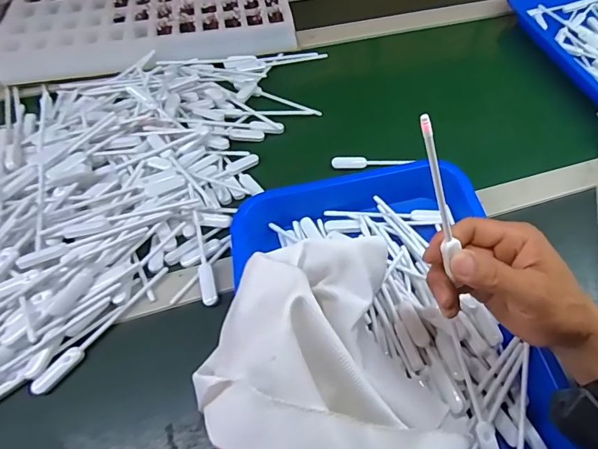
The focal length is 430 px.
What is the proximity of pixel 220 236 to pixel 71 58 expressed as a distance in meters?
0.384

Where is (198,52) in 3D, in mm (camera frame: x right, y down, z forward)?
(-150, -268, 680)

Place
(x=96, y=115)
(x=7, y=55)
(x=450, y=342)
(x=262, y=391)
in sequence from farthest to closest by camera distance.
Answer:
(x=7, y=55) > (x=96, y=115) > (x=450, y=342) > (x=262, y=391)

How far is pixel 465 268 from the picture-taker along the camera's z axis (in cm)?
29.6

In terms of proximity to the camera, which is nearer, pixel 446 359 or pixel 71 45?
pixel 446 359

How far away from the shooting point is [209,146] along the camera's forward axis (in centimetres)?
57.8

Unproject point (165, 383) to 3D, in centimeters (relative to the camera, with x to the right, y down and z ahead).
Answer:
(-11.8, 14.4, 45.7)

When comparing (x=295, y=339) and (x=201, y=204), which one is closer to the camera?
(x=295, y=339)

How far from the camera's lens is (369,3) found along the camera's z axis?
82.9 centimetres

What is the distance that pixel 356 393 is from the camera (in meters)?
0.304

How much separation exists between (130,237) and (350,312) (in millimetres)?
287

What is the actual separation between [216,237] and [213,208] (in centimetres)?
3.4

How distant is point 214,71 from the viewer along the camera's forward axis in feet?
2.165

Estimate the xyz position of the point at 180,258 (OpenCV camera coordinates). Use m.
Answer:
(-0.124, 0.034, 0.520)

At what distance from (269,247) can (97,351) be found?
0.607 ft

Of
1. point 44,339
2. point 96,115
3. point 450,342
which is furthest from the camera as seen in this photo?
point 96,115

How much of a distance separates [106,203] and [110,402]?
21.1 centimetres

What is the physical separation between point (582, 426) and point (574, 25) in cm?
66.0

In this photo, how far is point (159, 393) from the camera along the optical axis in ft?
1.486

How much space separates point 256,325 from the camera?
0.305 metres

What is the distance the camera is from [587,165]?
0.505 meters

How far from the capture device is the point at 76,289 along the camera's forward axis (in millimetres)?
483

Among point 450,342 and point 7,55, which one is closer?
point 450,342
